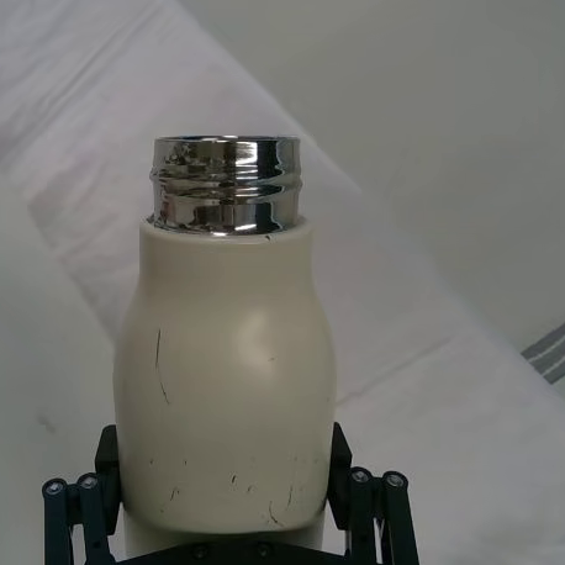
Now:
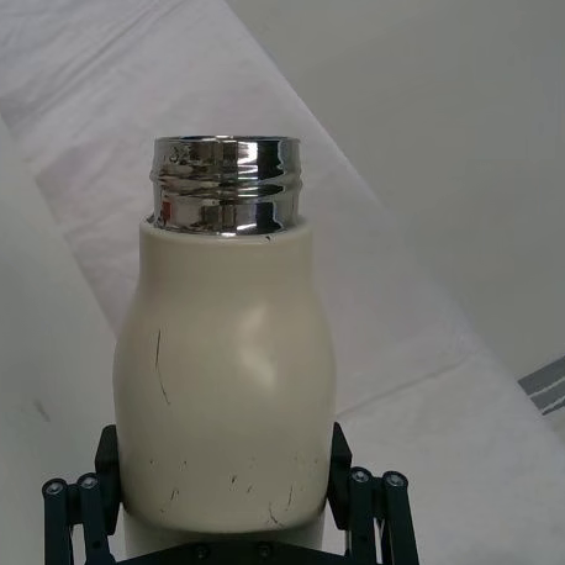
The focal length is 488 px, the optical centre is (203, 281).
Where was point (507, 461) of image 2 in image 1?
[512, 431]
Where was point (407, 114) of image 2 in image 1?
[385, 101]
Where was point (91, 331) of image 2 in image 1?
[90, 344]
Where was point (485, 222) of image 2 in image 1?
[474, 199]
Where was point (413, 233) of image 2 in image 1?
[404, 218]
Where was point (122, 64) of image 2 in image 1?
[99, 87]
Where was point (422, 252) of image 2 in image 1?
[415, 235]
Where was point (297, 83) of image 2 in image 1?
[275, 84]
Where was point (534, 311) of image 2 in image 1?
[533, 281]
